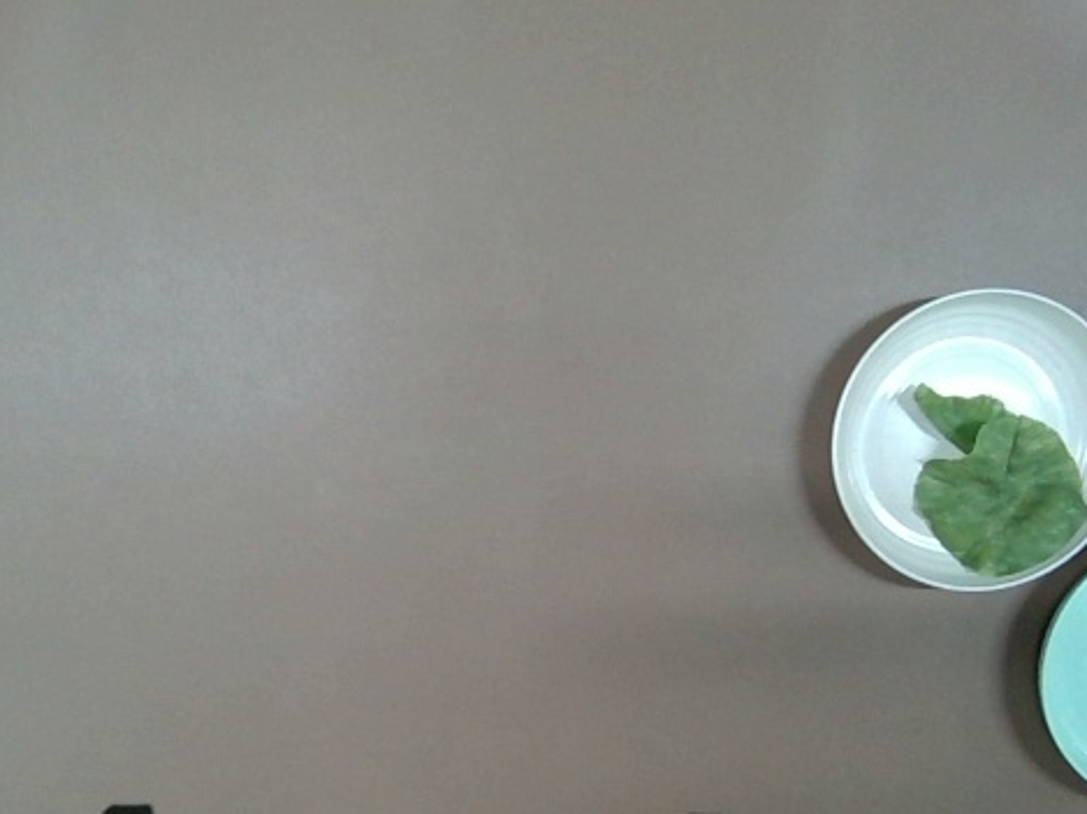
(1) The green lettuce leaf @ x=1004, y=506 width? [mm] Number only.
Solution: 106
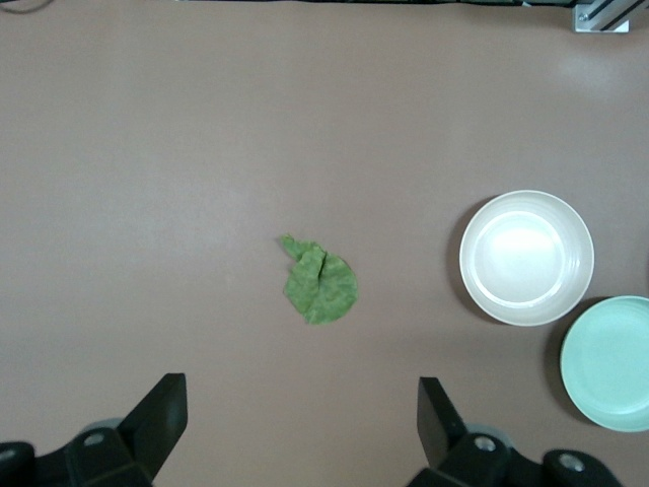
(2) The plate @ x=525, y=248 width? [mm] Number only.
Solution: 197
